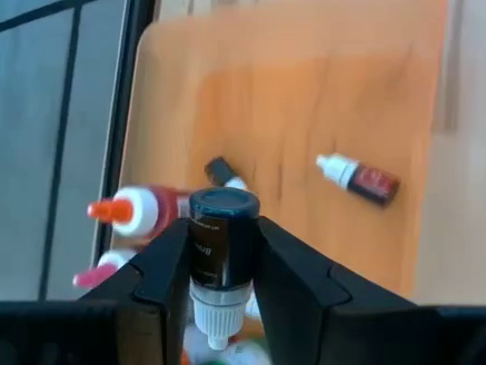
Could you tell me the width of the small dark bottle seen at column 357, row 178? roughly 0.7 inches
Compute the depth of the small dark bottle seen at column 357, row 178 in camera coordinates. roughly 8.5 inches
